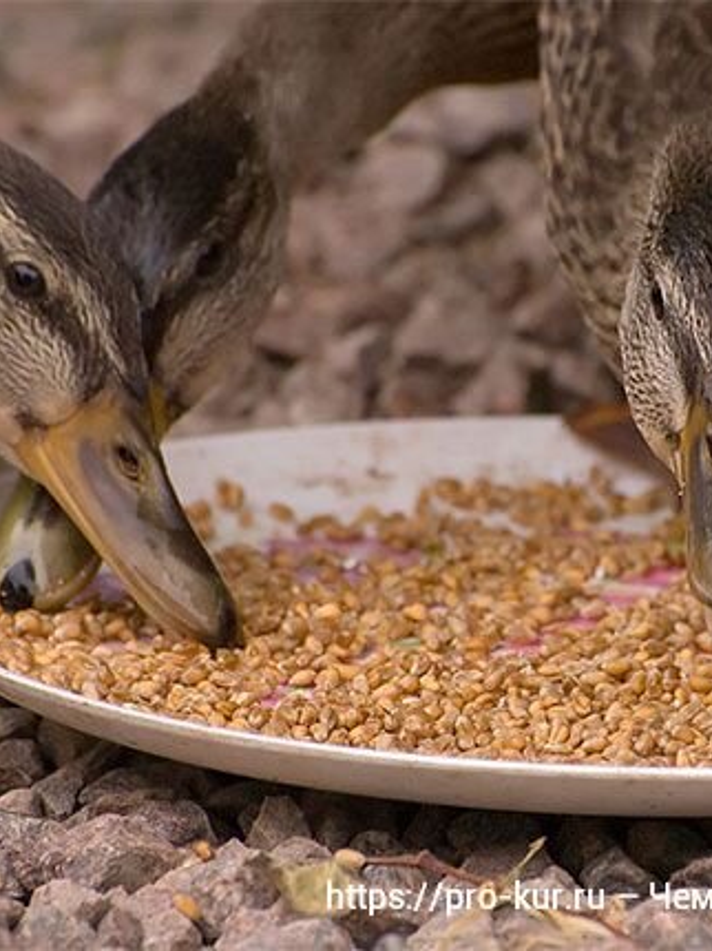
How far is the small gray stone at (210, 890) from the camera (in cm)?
248.6
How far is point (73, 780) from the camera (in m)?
2.895
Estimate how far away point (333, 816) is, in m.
2.795
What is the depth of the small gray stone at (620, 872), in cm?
259.6
